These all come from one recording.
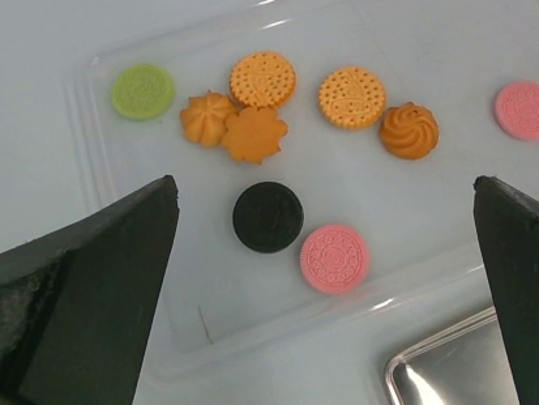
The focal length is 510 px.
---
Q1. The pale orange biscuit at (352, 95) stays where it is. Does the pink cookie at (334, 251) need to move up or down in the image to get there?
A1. Up

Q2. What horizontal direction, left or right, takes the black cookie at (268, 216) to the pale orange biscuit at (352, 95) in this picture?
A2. Right

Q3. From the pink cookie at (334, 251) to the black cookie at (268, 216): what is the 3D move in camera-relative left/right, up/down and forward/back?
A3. Left by 4.3cm, up by 2.2cm, forward by 0.1cm

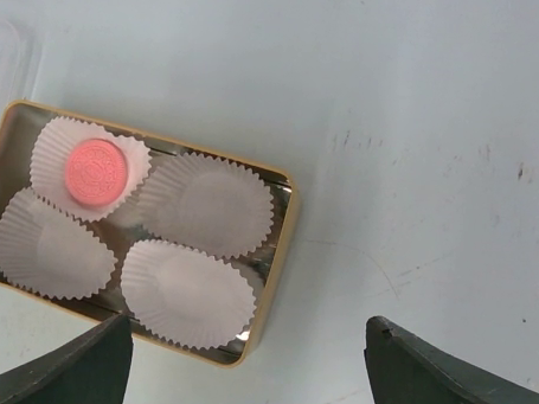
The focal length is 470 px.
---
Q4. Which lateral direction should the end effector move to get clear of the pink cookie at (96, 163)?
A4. Right

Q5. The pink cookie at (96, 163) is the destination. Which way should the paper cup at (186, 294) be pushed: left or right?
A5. Left

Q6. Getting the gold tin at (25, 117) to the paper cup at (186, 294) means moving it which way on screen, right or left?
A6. Right

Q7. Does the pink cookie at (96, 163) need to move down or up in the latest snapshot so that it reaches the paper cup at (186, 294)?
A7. Down

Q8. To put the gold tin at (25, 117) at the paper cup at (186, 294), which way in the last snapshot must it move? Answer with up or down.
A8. Down

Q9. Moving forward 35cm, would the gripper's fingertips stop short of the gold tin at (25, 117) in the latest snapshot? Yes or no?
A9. No

